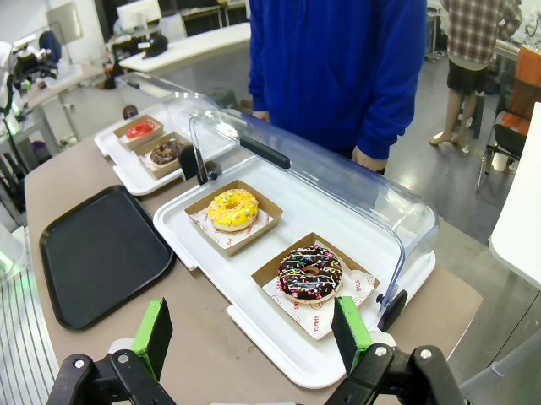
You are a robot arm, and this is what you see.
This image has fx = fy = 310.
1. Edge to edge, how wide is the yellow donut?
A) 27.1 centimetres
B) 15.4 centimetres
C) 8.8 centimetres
C
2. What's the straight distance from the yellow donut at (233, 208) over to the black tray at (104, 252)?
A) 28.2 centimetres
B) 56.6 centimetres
A
